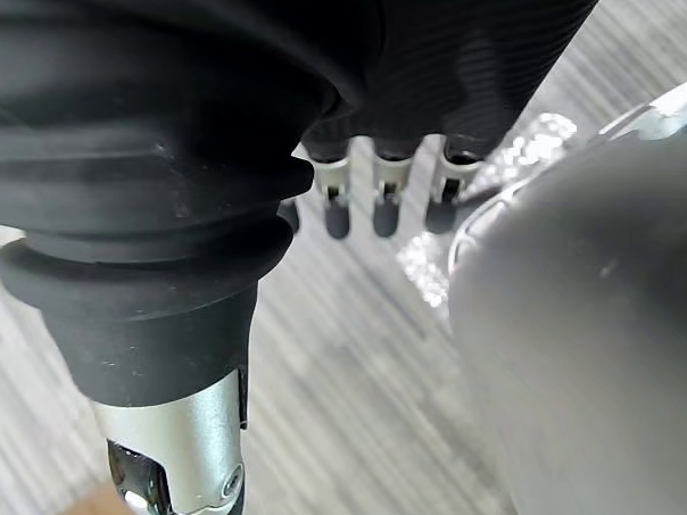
1. Estimate depth: the spot at (x=418, y=480).
[A] 34.5 cm
[B] 63.2 cm
B
2. So how far away from us is the spot at (x=684, y=366) in this picture?
[A] 1.1 cm
[B] 5.0 cm
[C] 10.8 cm
[D] 2.4 cm
C
3. How far does the camera sit from the spot at (x=587, y=315)?
[A] 8.7 cm
[B] 45.1 cm
[C] 26.0 cm
[D] 15.0 cm
D
4. Give me the depth of the spot at (x=640, y=370).
[A] 12.0 cm
[B] 5.5 cm
A
5. distance camera the spot at (x=659, y=382)
[A] 23.7 cm
[B] 11.3 cm
B
6. How far away from the viewer does the spot at (x=207, y=298) sit?
[A] 6.3 cm
[B] 3.2 cm
A
